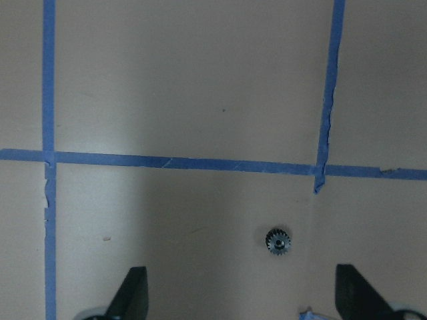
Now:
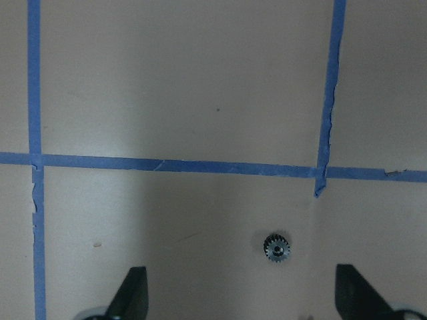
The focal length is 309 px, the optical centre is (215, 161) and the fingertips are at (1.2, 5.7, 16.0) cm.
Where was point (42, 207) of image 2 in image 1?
[54, 202]
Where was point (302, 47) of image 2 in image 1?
[303, 51]
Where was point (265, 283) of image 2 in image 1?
[267, 274]
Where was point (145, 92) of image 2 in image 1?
[152, 92]
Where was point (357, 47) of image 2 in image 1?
[355, 51]
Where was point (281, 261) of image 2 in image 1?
[282, 254]
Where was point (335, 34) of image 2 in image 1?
[334, 39]
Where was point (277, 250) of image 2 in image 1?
[278, 243]
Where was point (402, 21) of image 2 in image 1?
[398, 27]
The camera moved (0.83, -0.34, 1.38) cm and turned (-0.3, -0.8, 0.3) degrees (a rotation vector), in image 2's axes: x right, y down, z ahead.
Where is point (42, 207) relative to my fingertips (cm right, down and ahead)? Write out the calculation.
Same point in image 1: (54, 202)
Lens distortion: small
Corrected for the turn = (54, 202) rotated by (0.3, 0.8, -0.3) degrees = (60, 201)
Parallax in x = 60 - 42 = 18 px
Pixels from centre = 60 - 215 = -155 px
Depth = (focal length × move right - pixels from centre × move ahead) / parallax = (309 × 0.83 - (-155) × 1.38) / 18 = (256.47 - (-213.9)) / 18 = 470.37 / 18 = 26.1 cm
Right of the camera = (x - centre x) × depth / focal length = (42 - 215) × 26.1 / 309 = -14.6 cm
Down from the camera = (y - centre y) × depth / focal length = (207 - 161) × 26.1 / 309 = 3.9 cm
Offset = (right, down, depth) - fingertips = (-14.6, 3.9, 26.1) - (1.2, 5.7, 16.0) = (-15.8, -1.8, 10.1) cm
Would the fingertips close on that exact spot? no
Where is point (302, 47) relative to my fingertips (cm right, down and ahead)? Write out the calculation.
Same point in image 1: (303, 51)
Lens distortion: small
Corrected for the turn = (303, 51) rotated by (0.3, 0.8, -0.3) degrees = (307, 48)
Parallax in x = 307 - 302 = 5 px, too small to triangulate
Estimated depth ≈ 25.2 cm
Right of the camera = (x - centre x) × depth / focal length = (302 - 215) × 25.2 / 309 = 7.1 cm
Down from the camera = (y - centre y) × depth / focal length = (47 - 161) × 25.2 / 309 = -9.3 cm
Offset = (right, down, depth) - fingertips = (7.1, -9.3, 25.2) - (1.2, 5.7, 16.0) = (5.9, -15.0, 9.2) cm
Would the fingertips close on that exact spot? no
